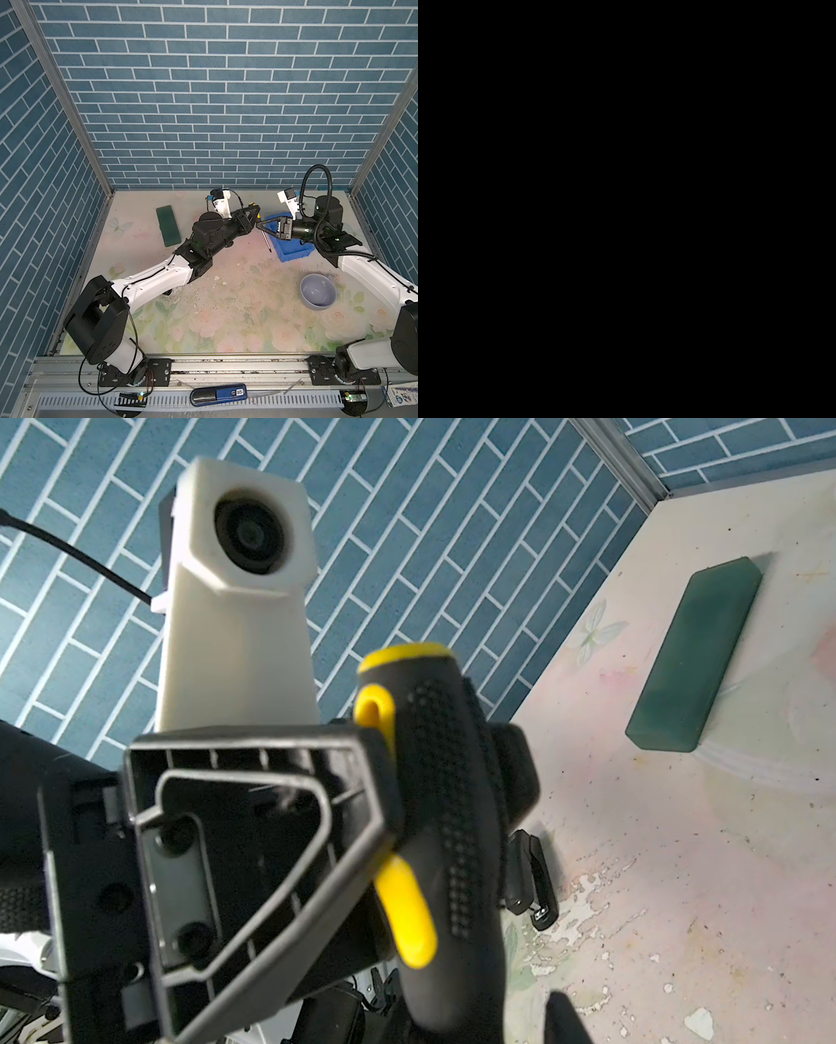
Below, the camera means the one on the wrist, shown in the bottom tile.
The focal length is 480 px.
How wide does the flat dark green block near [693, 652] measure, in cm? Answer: I'd say 7.0 cm.
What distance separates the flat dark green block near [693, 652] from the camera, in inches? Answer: It's 18.4 in away.
